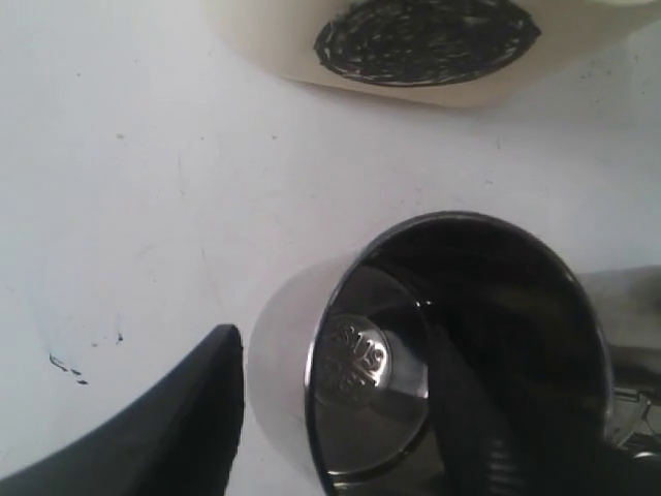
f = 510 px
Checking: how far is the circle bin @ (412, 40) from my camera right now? about 16.5 centimetres
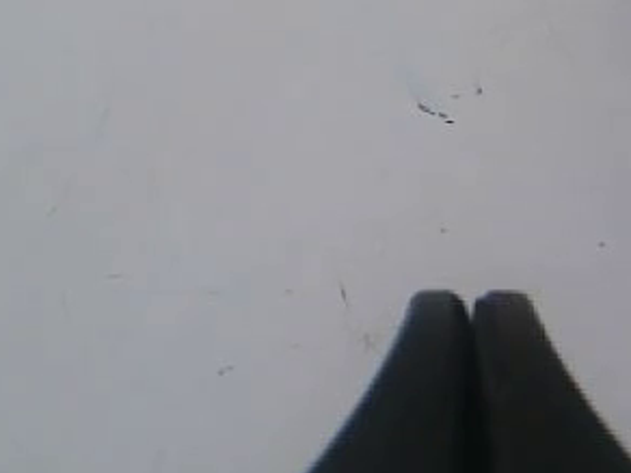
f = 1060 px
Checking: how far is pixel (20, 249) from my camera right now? about 30.6 centimetres
